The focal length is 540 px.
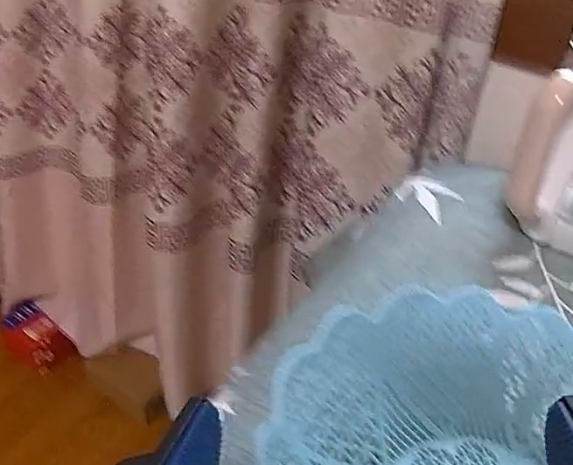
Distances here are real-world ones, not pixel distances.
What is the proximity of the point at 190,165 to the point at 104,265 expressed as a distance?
1.211ft

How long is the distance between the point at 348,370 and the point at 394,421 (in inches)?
1.53

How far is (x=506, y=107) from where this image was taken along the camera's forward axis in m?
0.650

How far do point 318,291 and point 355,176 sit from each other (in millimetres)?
381

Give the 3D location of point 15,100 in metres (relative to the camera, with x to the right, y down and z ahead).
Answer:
(-0.568, -0.275, 0.992)

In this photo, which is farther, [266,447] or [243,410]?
[243,410]

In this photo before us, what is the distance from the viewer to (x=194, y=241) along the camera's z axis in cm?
87.8

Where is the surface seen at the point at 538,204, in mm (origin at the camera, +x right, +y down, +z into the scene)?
(203, -25, 404)

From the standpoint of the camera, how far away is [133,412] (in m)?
1.108

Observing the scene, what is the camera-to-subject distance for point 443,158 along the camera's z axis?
681 mm

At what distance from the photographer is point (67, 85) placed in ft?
3.235

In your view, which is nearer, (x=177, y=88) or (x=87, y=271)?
(x=177, y=88)

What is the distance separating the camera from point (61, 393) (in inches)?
44.70

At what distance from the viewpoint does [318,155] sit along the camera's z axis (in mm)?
728

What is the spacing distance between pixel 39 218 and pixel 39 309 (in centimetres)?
26.2

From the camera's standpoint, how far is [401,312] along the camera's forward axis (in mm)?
258

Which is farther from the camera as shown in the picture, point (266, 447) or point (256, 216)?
point (256, 216)

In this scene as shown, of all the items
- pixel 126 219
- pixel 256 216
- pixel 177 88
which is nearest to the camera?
pixel 177 88

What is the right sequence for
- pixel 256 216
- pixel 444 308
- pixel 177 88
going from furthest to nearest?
pixel 256 216
pixel 177 88
pixel 444 308

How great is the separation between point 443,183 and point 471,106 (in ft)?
0.651

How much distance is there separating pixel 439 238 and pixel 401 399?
0.190 meters

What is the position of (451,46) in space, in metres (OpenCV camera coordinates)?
(0.197, -0.233, 0.617)

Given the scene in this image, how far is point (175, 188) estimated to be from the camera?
81.5 cm
